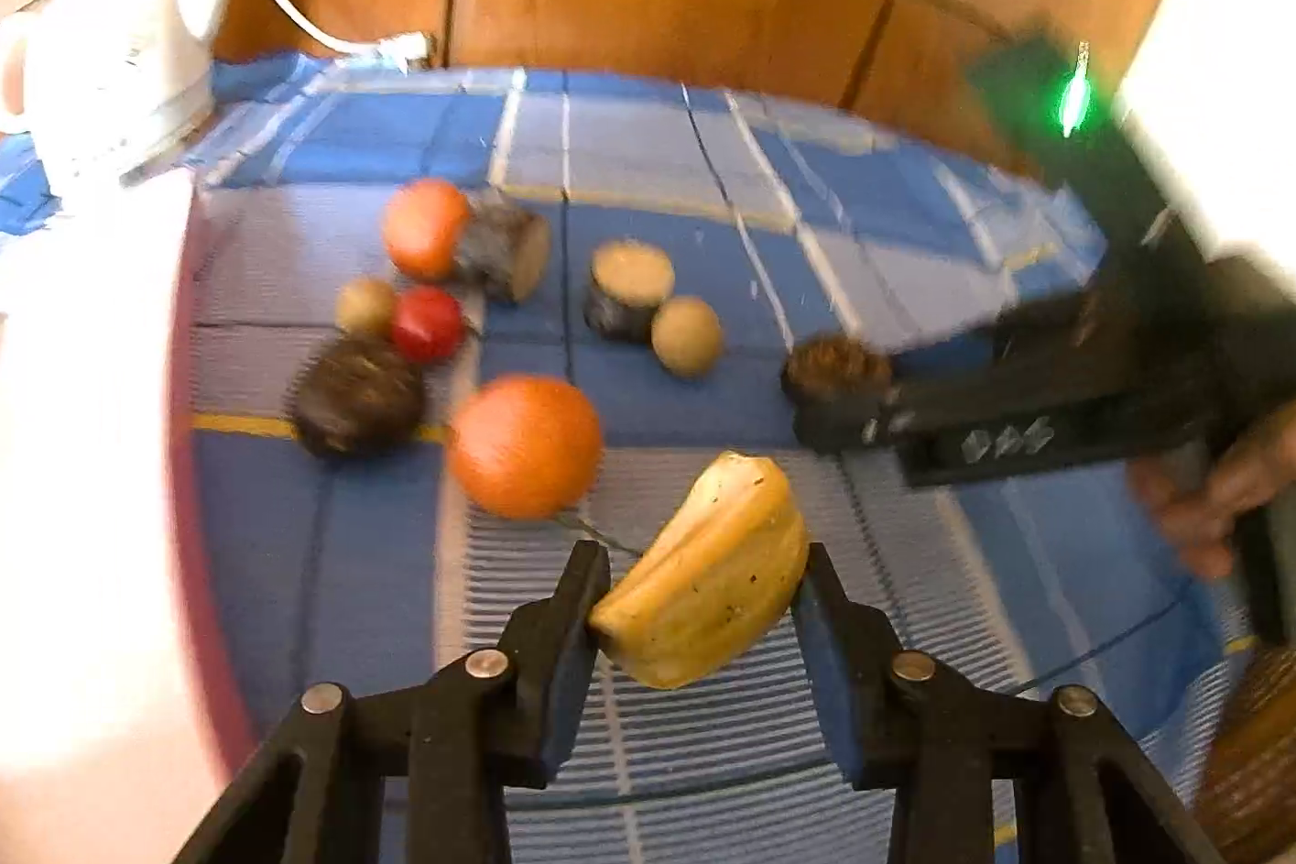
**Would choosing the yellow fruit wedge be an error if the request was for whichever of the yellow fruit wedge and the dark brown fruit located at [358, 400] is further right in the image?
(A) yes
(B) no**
(B) no

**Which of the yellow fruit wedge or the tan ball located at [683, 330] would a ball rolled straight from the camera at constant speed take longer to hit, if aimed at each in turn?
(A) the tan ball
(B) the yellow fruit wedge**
(A) the tan ball

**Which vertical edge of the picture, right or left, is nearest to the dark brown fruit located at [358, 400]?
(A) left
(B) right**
(A) left

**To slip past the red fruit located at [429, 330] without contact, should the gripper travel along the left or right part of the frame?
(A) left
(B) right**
(B) right

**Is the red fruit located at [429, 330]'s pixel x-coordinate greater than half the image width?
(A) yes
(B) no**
(B) no

